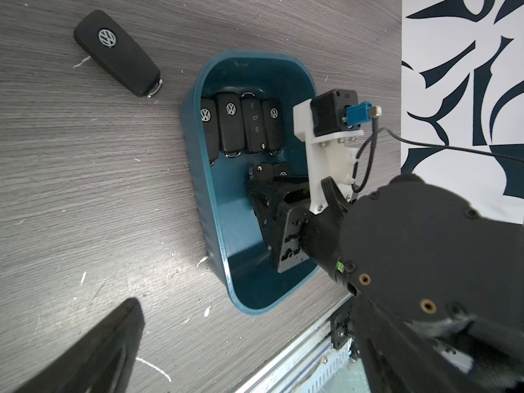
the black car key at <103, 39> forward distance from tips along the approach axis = 15.1 cm.
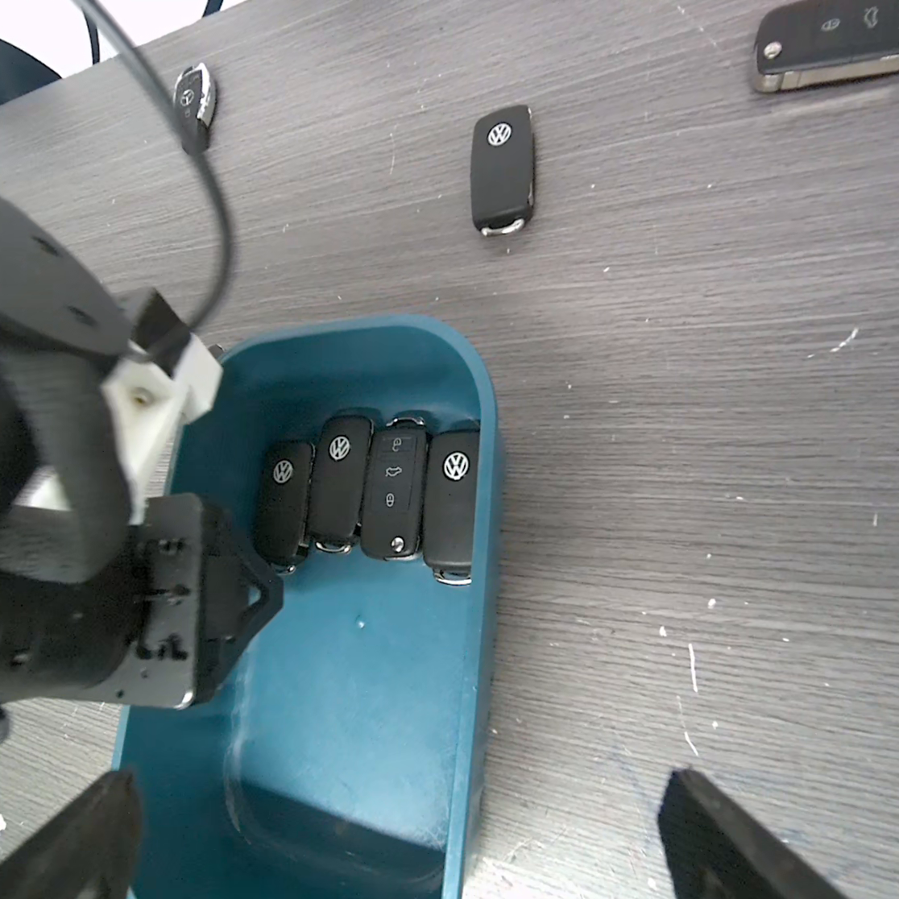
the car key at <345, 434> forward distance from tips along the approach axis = 19.9 cm.
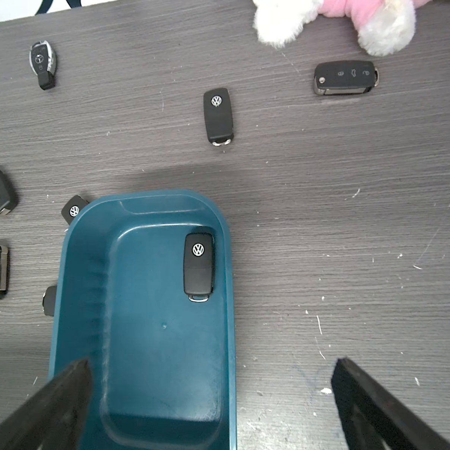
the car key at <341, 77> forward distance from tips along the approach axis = 26.8 cm.
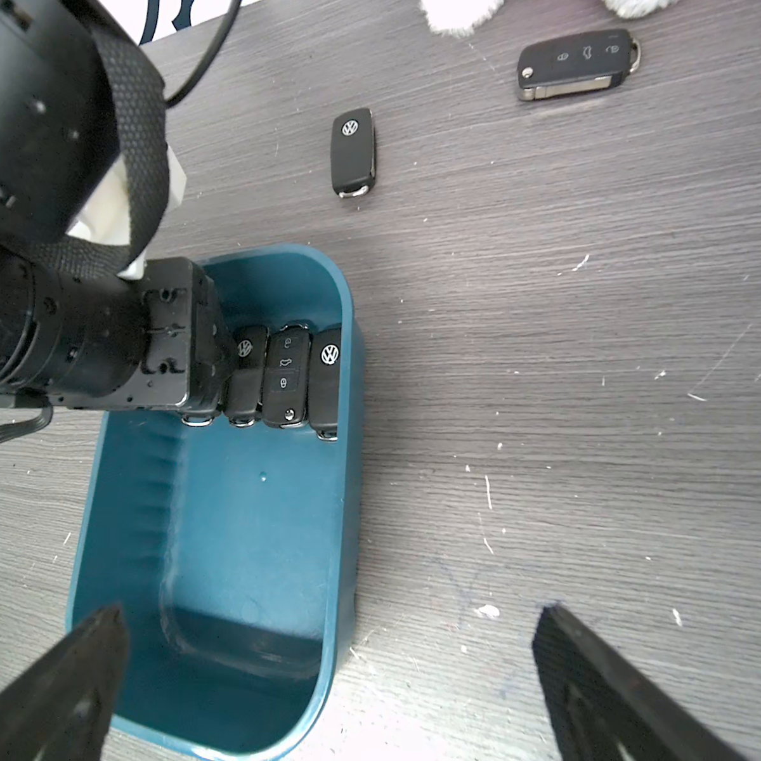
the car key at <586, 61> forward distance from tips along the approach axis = 26.3 cm.
